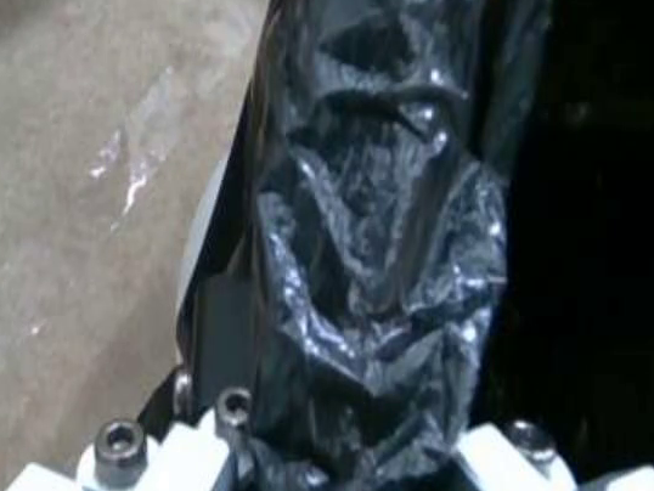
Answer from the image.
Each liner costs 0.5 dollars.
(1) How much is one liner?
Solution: 0.5 dollars
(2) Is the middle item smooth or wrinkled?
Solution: Wrinkled and creased
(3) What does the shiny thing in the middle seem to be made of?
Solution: It seems to be made of thin black plastic.
(4) Which one is deeper in the image, the spot at (74, 346) or the spot at (280, 404)?
Solution: The spot at (74, 346).
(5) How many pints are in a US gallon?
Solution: 8 pints
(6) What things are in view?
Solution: There is crinkled black plastic, a beige surface, and white gripper parts with metal bolts.
